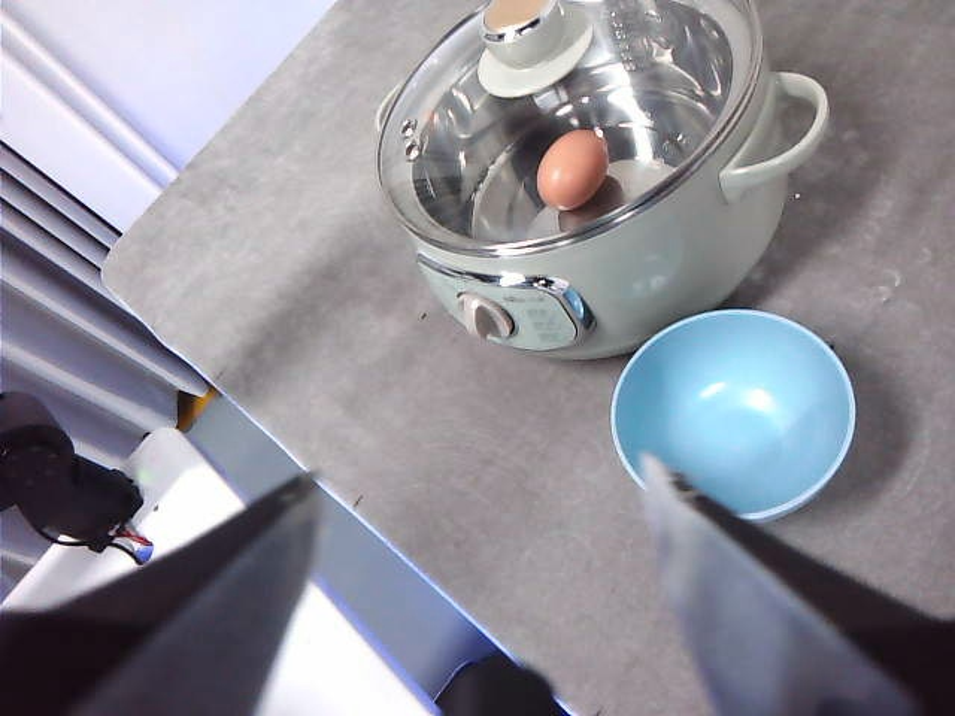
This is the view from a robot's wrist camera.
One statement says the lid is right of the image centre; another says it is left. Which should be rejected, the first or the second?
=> The second
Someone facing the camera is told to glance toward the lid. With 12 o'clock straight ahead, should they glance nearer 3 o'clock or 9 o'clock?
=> 9 o'clock
